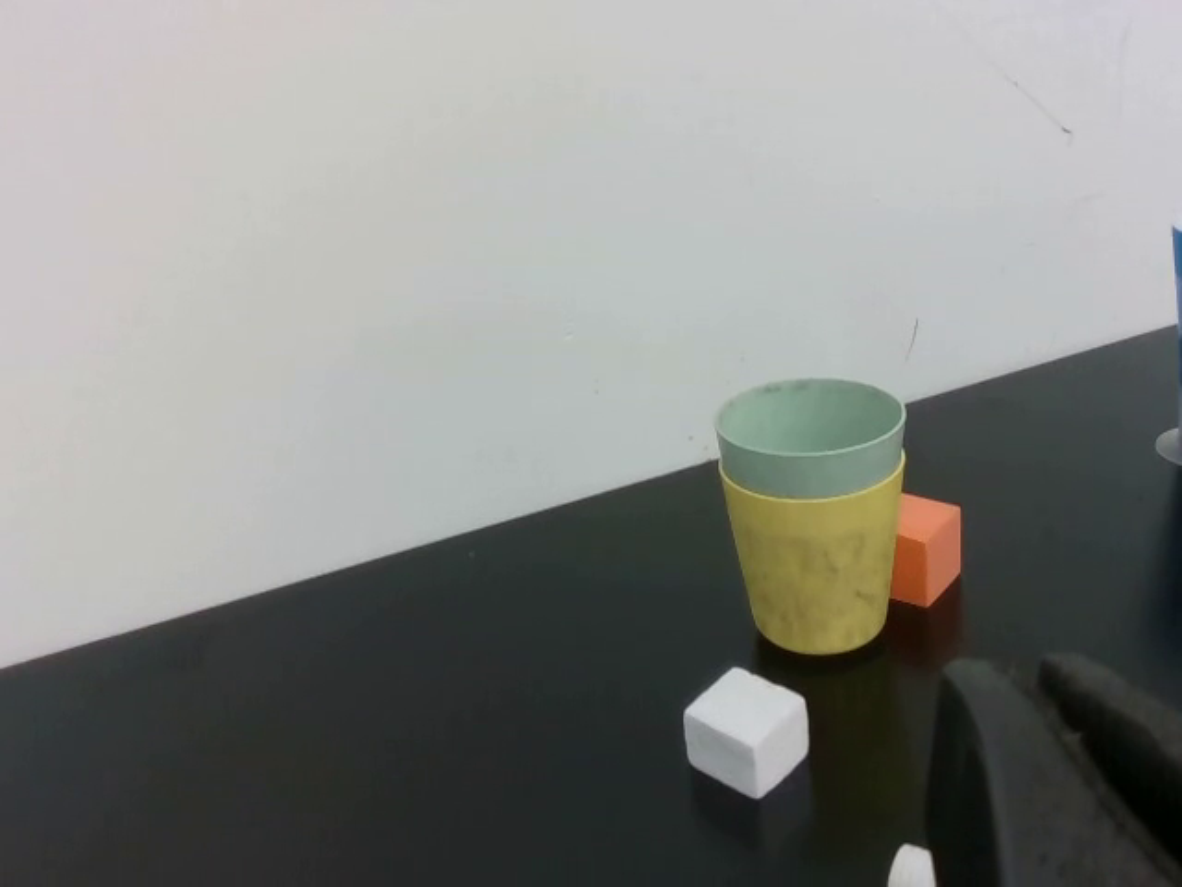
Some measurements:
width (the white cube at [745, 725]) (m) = 0.048
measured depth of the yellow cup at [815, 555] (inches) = 18.3
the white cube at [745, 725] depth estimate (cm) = 42.5
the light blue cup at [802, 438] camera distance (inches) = 20.3
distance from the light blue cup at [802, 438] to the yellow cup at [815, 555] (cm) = 7.1
